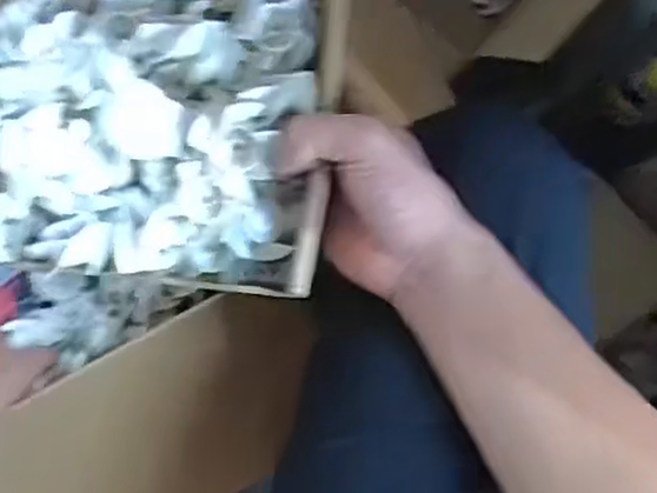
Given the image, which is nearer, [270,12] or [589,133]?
[270,12]

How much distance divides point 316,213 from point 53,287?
36.6cm

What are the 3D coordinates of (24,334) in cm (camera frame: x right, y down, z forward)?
(-25.5, 7.4, 69.0)

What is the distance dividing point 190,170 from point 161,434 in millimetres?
286

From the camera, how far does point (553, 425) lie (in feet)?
1.218

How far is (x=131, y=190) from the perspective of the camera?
1.498 ft

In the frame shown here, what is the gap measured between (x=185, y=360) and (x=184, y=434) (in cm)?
6.1

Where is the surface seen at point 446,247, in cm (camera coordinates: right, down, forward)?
(5.7, 0.1, 41.2)

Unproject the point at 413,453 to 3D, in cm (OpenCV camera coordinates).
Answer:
(4.2, 10.3, 42.3)

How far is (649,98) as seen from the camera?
0.925 metres

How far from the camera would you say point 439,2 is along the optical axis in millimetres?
1069

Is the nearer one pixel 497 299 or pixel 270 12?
pixel 497 299

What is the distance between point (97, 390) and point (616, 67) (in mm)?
646

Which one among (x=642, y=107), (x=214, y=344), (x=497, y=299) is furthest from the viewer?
(x=642, y=107)

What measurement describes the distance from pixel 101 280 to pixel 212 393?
0.146 m

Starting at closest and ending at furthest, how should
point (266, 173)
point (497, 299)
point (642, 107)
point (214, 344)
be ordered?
point (497, 299)
point (266, 173)
point (214, 344)
point (642, 107)

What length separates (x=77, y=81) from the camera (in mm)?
432

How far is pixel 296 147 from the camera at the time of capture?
0.430 meters

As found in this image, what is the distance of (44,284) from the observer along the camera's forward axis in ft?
2.347

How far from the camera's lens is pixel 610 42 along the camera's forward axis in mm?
920

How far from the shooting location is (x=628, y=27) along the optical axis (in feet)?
2.969

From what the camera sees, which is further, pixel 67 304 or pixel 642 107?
pixel 642 107

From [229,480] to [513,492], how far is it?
1.139ft
